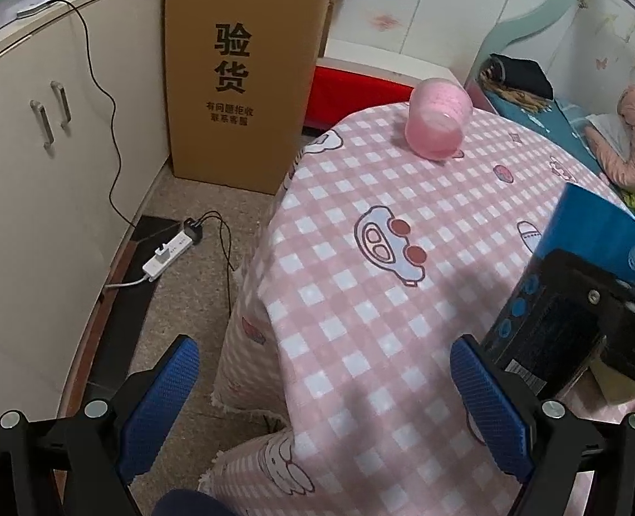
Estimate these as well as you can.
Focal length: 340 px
What is the distance between the surface at (170,306) and the surface at (370,192), measured point to point? Answer in m. No need to be exact. -> 0.82 metres.
distance from the surface at (388,328) to the surface at (348,32)? Answer in m. No need to be exact. -> 1.57 metres.
The surface at (170,306) — depth? Answer in m. No need to be exact. -> 0.91 metres.
For this photo, is the surface at (397,198) or the surface at (330,27) closer to the camera? -> The surface at (397,198).
